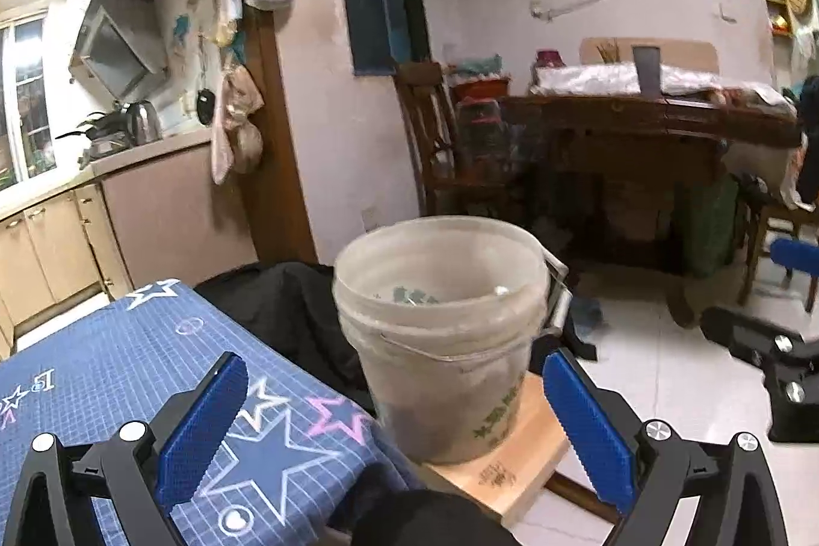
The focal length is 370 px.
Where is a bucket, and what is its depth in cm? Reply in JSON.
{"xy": [443, 334], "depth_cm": 32.2}
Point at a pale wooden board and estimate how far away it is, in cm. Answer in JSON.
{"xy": [515, 466], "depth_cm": 40.5}
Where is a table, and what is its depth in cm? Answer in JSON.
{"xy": [112, 376], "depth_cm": 33.8}
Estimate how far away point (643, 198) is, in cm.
103.4
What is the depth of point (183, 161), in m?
1.061
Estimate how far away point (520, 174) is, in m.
1.614
